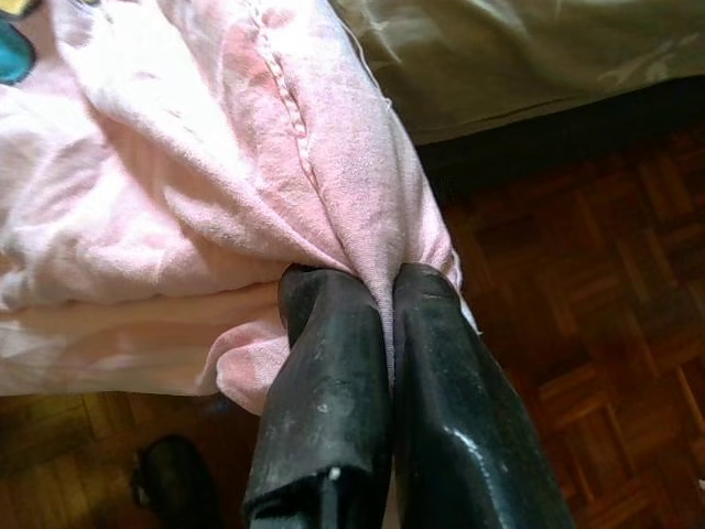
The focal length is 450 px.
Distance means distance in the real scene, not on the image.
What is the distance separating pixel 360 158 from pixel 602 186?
1.02 m

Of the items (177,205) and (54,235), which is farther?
(54,235)

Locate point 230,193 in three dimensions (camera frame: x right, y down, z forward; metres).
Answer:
(-0.028, -0.016, 0.104)

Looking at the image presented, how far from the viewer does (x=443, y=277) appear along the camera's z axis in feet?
0.28

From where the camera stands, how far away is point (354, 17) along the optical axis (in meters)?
0.34

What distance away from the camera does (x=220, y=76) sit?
0.407 feet

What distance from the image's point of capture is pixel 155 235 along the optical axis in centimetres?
14.4

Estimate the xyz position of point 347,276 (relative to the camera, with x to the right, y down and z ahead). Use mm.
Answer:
(0, 3, 83)

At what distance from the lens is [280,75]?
10.6cm

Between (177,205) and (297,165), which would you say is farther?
(177,205)

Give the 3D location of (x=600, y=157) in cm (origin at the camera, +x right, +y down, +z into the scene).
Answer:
(55.6, -22.7, 95.8)

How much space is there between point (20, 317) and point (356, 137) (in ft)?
0.56

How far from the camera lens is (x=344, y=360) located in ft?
0.20

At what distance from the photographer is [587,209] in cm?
92.8

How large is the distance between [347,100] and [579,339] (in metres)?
0.92

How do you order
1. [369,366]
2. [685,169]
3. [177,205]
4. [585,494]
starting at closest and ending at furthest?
[369,366] → [177,205] → [585,494] → [685,169]

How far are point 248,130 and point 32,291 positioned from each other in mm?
127

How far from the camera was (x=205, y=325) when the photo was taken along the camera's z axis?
0.14 meters

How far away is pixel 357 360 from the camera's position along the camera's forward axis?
0.06 metres

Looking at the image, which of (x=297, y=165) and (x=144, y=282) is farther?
(x=144, y=282)

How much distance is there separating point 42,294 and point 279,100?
0.441 feet

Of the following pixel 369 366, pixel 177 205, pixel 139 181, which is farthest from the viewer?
pixel 139 181

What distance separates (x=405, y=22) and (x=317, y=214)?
31.7 cm
